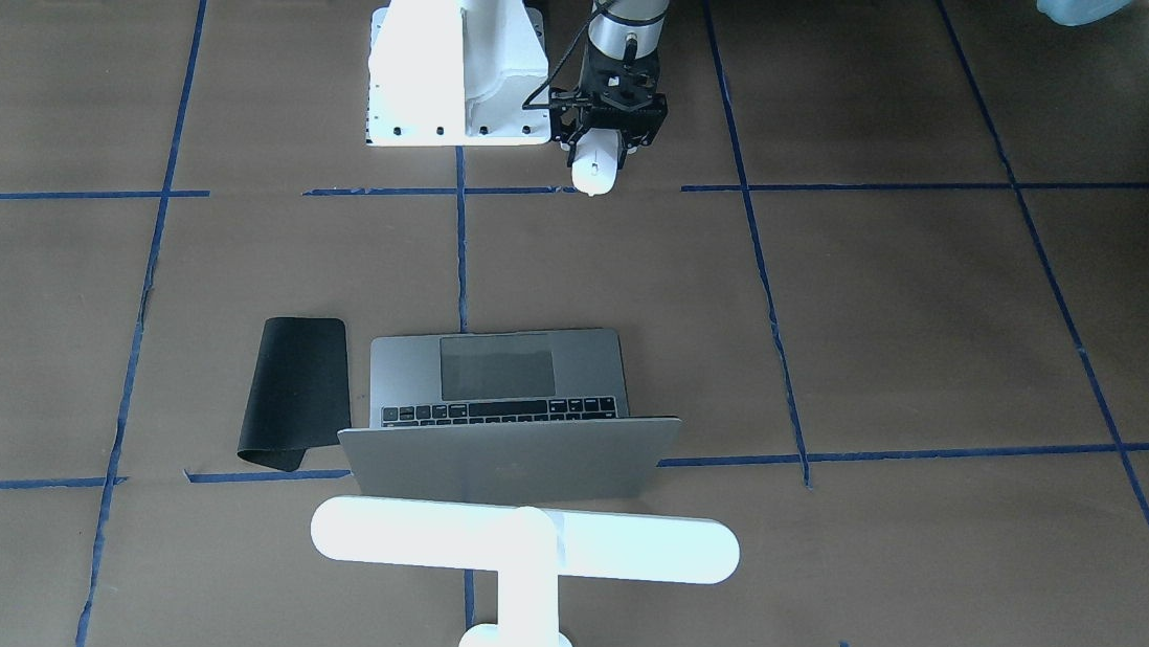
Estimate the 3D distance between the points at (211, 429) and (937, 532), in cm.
84.6
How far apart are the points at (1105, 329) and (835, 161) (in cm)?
41.5
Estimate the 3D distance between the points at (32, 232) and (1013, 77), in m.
1.447
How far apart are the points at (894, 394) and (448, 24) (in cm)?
72.7
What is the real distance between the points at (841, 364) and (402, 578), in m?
0.601
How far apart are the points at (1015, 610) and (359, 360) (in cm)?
79.9
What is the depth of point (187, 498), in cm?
81.0
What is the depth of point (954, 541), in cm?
82.4
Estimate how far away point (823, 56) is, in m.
1.132
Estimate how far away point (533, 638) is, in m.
0.434
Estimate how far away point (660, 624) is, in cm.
77.4
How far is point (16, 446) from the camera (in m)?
0.820
